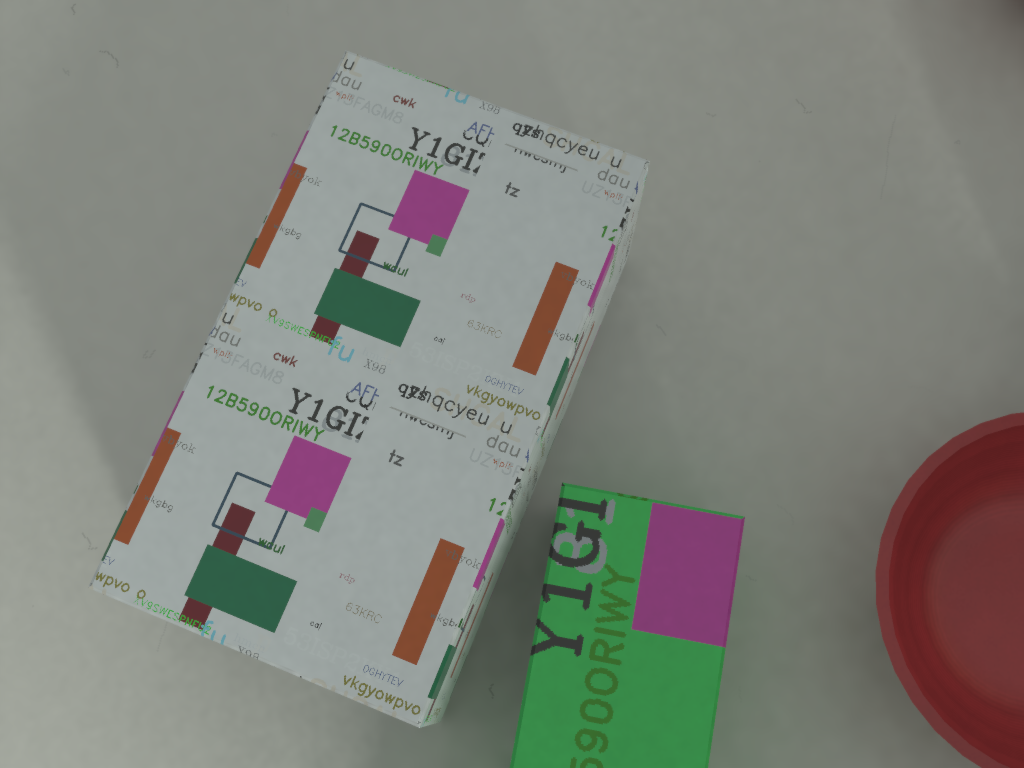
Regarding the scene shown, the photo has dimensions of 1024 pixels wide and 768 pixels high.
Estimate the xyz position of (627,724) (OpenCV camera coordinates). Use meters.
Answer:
(0.025, 0.073, 0.268)

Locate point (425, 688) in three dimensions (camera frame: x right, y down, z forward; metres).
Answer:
(-0.017, 0.060, 0.247)

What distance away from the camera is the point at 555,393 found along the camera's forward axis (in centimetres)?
26.2

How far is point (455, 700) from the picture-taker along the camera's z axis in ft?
1.003

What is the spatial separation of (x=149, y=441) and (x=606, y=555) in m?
0.125

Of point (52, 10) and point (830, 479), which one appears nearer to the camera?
point (830, 479)

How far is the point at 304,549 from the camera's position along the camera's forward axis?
254 mm

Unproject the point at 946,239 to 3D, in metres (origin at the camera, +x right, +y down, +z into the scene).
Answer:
(0.115, -0.038, 0.333)

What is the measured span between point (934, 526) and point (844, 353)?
0.164ft

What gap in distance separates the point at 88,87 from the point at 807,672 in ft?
0.810

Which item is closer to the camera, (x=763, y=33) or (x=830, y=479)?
(x=830, y=479)

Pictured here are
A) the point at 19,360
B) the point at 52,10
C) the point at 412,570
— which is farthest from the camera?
the point at 52,10

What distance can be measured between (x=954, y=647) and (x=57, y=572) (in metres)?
0.222

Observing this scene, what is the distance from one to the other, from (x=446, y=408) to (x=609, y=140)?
0.377ft

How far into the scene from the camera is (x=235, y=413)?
26.1 cm

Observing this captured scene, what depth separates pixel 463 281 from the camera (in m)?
0.267

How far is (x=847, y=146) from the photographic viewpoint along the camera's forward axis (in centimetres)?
34.0

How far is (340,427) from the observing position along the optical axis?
26.0cm

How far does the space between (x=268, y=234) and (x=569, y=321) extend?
6.8 centimetres

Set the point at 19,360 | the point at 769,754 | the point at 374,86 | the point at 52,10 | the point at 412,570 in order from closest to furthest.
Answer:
1. the point at 412,570
2. the point at 374,86
3. the point at 769,754
4. the point at 19,360
5. the point at 52,10

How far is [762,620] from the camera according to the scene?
309 mm

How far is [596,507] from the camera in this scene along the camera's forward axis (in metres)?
0.279
